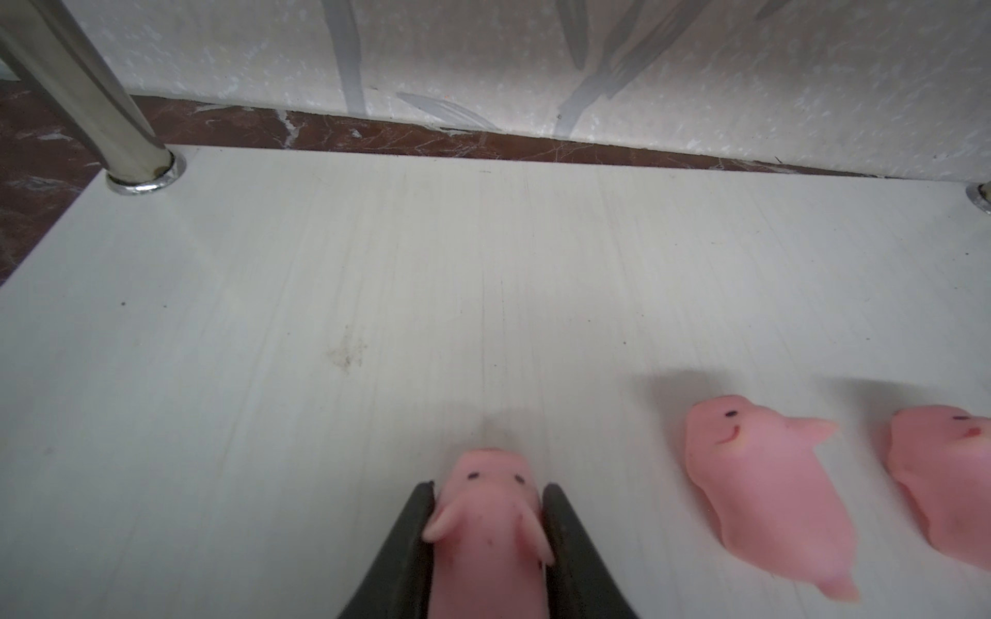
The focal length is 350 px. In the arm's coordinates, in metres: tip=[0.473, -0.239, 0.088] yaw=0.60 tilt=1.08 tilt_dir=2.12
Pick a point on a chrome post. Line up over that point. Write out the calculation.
Chrome post: pixel (88, 104)
Where the gripper would land: (490, 509)
Error right in the picture ≈ -0.156 m
Error up in the picture ≈ 0.126 m
Picture right, in the arm's axes = (cos(yaw), sin(yaw)) = (cos(0.60), sin(0.60)) = (0.825, 0.565)
Picture up, in the arm's axes = (-sin(yaw), cos(yaw)) = (-0.565, 0.825)
Move = error right × picture right + error up × picture up = -0.156 × (0.825, 0.565) + 0.126 × (-0.565, 0.825) = (-0.200, 0.016) m
New position = tip + move = (0.473, -0.239) + (-0.200, 0.016) = (0.273, -0.223) m
Distance to move = √((-0.200)² + 0.016²) = 0.201 m
Lined up to begin with (within 0.02 m)? 0.201 ≥ 0.02, so no
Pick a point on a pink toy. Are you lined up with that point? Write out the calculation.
Pink toy: pixel (483, 532)
Where the gripper would land: (490, 509)
Error right in the picture ≈ -0.003 m
Error up in the picture ≈ -0.006 m
Picture right, in the arm's axes = (cos(yaw), sin(yaw)) = (cos(0.60), sin(0.60)) = (0.825, 0.565)
Picture up, in the arm's axes = (-sin(yaw), cos(yaw)) = (-0.565, 0.825)
Move = error right × picture right + error up × picture up = -0.003 × (0.825, 0.565) + (-0.006) × (-0.565, 0.825) = (0.001, -0.007) m
New position = tip + move = (0.473, -0.239) + (0.001, -0.007) = (0.474, -0.246) m
Distance to move = √(0.001² + (-0.007)²) = 0.007 m
Lined up (within 0.02 m)? 0.007 < 0.02, so yes
